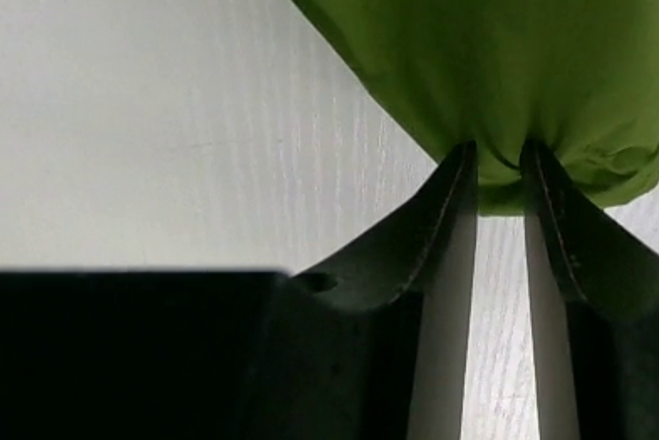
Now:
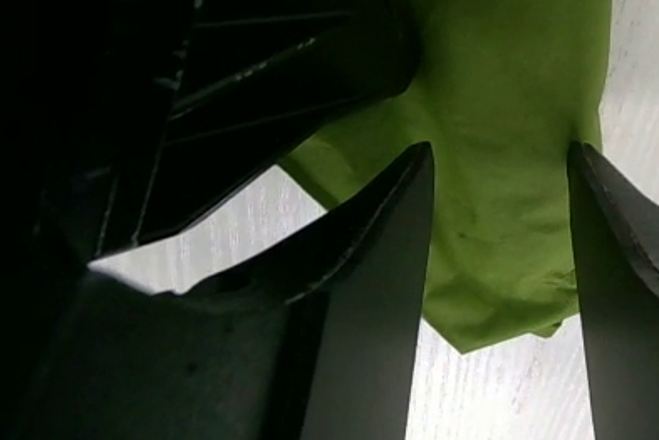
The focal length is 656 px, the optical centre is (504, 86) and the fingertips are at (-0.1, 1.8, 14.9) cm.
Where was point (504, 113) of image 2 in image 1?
out of view
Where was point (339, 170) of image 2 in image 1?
out of view
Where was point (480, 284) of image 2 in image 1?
[503, 143]
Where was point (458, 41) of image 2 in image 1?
out of view
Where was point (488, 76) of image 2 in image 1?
out of view
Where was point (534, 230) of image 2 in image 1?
[572, 92]
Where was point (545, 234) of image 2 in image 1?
[585, 97]
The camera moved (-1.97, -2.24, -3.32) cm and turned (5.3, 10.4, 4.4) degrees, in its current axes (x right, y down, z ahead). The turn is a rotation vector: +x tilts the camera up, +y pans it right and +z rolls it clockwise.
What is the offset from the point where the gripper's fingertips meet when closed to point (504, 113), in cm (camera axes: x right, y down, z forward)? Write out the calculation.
Same point in image 1: out of view, so can't triangulate
Depth by eye ≈ 16.0 cm
Right of the camera = (x − centre x) × depth ÷ focal length = (504 − 504) × 16.0 ÷ 656 = 0.0 cm
Down from the camera = (y − centre y) × depth ÷ focal length = (113 − 86) × 16.0 ÷ 656 = 0.7 cm
Offset = (right, down, depth) − fingertips = (0.0, 0.7, 16.0) − (-0.1, 1.8, 14.9) = (0.1, -1.1, 1.1) cm
Between the fingers? no
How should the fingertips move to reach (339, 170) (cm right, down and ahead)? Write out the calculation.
Same point in image 1: out of view, so can't triangulate
Depth by eye ≈ 16.2 cm
Right of the camera = (x − centre x) × depth ÷ focal length = (339 − 504) × 16.2 ÷ 656 = -4.1 cm
Down from the camera = (y − centre y) × depth ÷ focal length = (170 − 86) × 16.2 ÷ 656 = 2.1 cm
Offset = (right, down, depth) − fingertips = (-4.1, 2.1, 16.2) − (-0.1, 1.8, 14.9) = (-4.0, 0.3, 1.3) cm
Between the fingers? maybe
